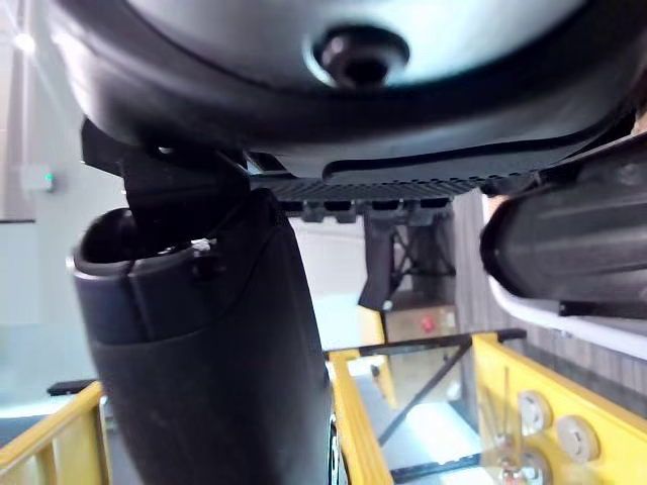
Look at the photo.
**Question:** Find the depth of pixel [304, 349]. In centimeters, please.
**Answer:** 7.7

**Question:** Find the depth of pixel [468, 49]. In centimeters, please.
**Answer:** 4.8

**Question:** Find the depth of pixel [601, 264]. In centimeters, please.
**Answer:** 25.9

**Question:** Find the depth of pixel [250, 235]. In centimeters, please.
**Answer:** 6.3

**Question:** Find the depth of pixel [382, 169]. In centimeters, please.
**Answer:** 7.5

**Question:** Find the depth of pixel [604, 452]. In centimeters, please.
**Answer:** 60.7

